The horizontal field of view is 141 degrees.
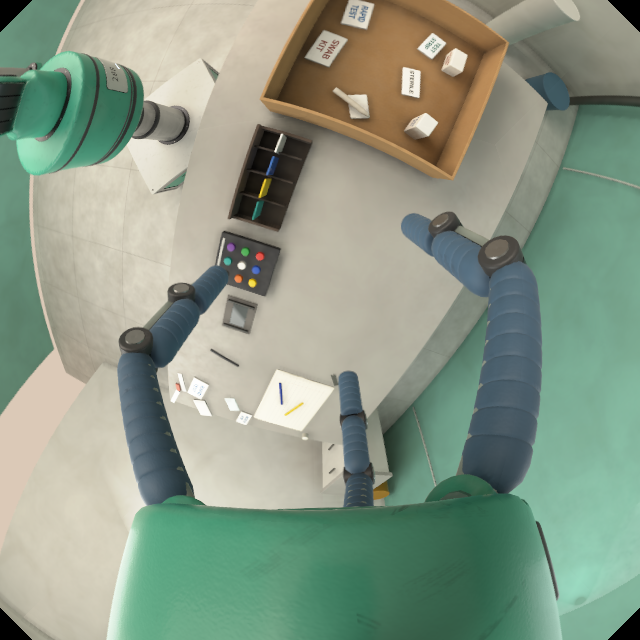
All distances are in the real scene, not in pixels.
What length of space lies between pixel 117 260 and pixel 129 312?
454mm

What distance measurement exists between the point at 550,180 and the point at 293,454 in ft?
10.251

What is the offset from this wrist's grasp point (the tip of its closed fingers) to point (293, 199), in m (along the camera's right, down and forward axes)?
(-0.076, -0.316, 0.486)

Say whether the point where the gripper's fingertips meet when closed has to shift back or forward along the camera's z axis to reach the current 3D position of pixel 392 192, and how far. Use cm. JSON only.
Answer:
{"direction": "forward", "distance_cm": 47.2}

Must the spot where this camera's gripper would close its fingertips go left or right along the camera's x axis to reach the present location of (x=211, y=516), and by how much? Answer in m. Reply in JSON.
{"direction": "left", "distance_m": 0.017}

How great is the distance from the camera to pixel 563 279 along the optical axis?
1.056m

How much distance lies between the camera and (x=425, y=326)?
879mm

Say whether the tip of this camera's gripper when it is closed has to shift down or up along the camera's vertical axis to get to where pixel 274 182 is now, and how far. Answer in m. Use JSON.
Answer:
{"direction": "up", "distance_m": 0.354}

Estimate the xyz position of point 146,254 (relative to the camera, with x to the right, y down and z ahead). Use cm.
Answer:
(-119.6, -45.2, 147.2)

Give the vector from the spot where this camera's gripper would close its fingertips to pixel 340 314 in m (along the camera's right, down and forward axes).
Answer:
(0.064, -0.005, 0.685)

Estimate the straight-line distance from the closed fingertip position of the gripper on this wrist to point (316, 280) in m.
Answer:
0.629

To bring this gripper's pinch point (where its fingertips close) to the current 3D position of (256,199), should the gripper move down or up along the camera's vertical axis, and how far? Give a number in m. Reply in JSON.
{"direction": "up", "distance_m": 0.317}

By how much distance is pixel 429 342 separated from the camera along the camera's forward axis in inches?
73.93

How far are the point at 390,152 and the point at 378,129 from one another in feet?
0.257

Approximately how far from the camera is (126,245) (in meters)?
1.424

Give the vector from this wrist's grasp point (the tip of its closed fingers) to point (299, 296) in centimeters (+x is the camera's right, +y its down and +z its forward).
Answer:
(-6.8, -6.1, 64.9)

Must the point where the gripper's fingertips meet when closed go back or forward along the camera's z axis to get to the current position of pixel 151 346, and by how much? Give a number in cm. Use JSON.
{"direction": "back", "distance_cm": 8.2}

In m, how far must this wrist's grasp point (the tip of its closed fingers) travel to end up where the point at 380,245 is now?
0.619

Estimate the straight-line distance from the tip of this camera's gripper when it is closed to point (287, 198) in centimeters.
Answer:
57.9

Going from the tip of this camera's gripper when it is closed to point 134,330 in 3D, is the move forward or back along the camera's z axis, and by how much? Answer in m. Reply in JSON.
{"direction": "back", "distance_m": 0.082}
